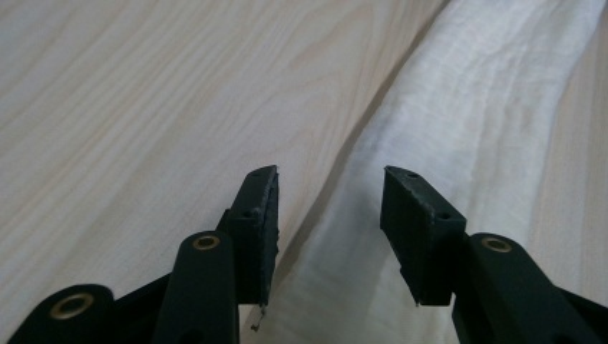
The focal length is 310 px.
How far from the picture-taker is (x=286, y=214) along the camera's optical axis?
0.13 m

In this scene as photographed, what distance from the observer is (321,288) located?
0.380 feet

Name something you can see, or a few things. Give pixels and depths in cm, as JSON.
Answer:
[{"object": "cloth", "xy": [459, 122], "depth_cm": 14.8}]

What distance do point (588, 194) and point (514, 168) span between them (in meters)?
0.04

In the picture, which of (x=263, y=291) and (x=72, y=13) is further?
(x=72, y=13)

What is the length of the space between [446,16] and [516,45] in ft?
0.14

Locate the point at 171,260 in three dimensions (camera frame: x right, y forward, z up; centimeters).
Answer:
(-5.1, 11.9, -3.4)

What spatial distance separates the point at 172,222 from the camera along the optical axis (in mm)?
125

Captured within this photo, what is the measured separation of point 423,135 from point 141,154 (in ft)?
0.42

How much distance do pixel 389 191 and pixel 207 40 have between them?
5.02 inches

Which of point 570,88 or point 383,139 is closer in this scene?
point 383,139

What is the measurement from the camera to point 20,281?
113 millimetres

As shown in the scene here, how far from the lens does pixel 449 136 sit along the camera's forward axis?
14.5 cm

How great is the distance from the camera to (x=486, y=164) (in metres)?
0.14

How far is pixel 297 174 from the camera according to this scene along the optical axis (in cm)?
13.6

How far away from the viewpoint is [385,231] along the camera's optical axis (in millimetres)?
98

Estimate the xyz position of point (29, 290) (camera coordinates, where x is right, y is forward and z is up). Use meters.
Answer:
(-0.099, 0.112, -0.043)

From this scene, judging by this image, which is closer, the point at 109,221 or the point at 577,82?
the point at 109,221
